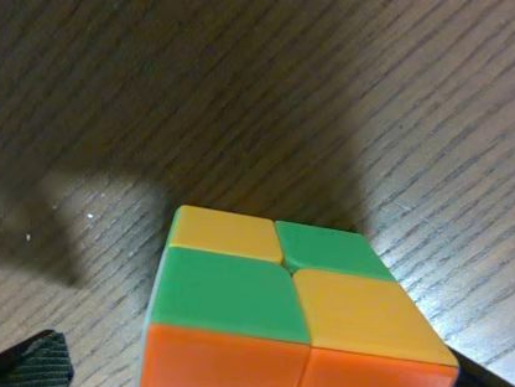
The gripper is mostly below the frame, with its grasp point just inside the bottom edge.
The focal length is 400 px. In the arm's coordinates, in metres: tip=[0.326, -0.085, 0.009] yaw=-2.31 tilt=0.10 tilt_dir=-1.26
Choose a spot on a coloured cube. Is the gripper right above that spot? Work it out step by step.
Coloured cube: at (302, 359)
Where the gripper would land: (232, 315)
Offset right in the picture ~ 0.008 m
Offset up in the picture ~ 0.025 m, after correcting for the viewing angle (in raw pixels, the point is below the landing spot)
Picture right, in the arm's axes = (cos(yaw), sin(yaw)) = (cos(-2.31), sin(-2.31)) = (-0.674, -0.739)
Picture up, in the arm's axes = (-sin(yaw), cos(yaw)) = (0.739, -0.674)
Move = offset right * picture right + offset up * picture up = 0.008 * (-0.674, -0.739) + 0.025 * (0.739, -0.674) = (0.013, -0.023) m
New position = tip + move = (0.326, -0.085) + (0.013, -0.023) = (0.339, -0.108) m
Distance to move = sqrt(0.013**2 + (-0.023)**2) = 0.026 m
Lined up (within 0.02 m)? 0.026 >= 0.02, so no
